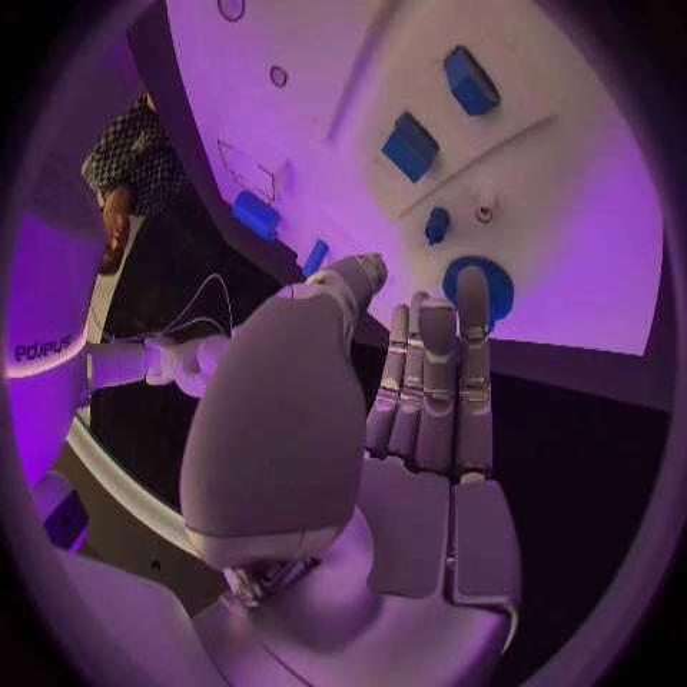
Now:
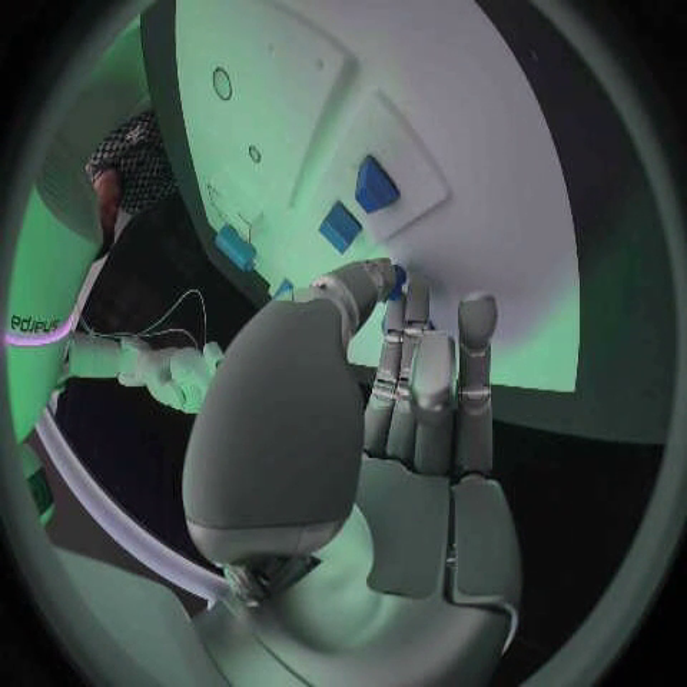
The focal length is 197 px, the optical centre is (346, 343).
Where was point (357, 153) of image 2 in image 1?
[438, 44]
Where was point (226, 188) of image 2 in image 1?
[242, 138]
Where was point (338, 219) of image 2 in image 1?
[408, 137]
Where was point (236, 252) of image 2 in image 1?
[257, 219]
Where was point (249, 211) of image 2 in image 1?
[272, 159]
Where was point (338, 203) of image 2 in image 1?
[406, 117]
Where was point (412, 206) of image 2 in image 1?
[516, 117]
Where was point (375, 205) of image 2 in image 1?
[481, 103]
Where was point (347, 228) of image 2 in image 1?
[423, 145]
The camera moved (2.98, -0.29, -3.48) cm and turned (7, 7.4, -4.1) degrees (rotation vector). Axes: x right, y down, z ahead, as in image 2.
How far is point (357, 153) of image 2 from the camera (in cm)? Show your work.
Match in image 1: (438, 44)
Lens distortion: too large to triangulate
Estimated depth ≈ 8.3 cm
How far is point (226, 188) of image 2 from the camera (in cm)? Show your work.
Match in image 1: (242, 138)
Lens distortion: too large to triangulate
Estimated depth ≈ 16.0 cm
